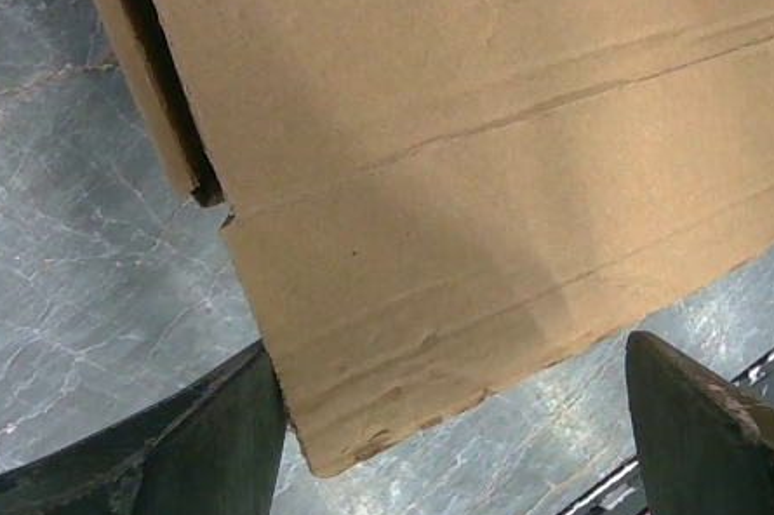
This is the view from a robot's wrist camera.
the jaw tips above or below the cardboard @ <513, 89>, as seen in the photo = below
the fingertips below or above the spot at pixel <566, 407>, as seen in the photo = above
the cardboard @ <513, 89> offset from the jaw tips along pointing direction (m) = 0.031
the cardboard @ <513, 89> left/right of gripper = right
